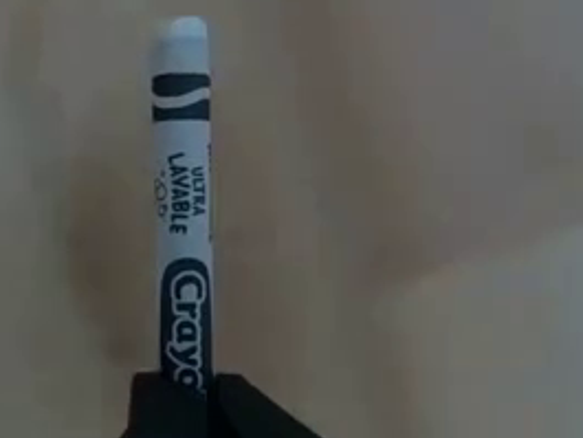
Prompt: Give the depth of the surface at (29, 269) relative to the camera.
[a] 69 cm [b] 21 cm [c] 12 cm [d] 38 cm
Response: c

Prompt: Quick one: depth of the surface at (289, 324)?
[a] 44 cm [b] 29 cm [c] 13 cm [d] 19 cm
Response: c

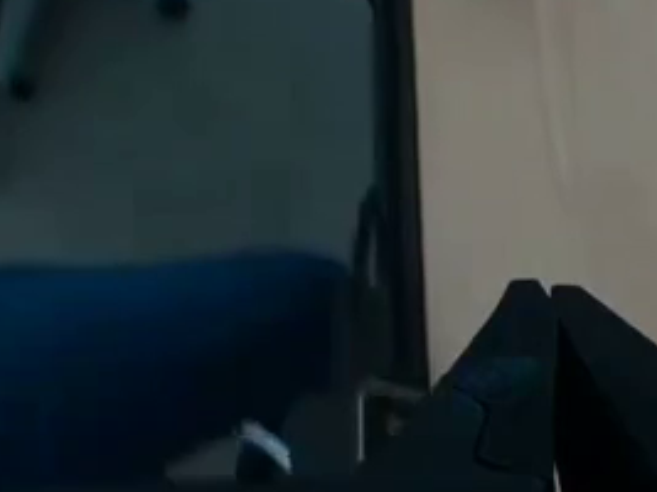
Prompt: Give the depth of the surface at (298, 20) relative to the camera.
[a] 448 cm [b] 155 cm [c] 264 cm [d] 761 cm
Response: b

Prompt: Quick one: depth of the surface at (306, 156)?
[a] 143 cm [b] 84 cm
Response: a

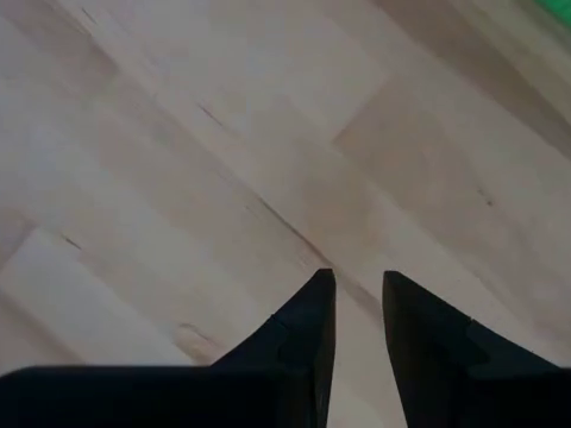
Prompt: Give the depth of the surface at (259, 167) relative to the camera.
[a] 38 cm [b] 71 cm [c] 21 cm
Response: c

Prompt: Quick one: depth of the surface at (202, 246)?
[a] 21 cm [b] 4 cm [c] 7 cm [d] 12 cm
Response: a

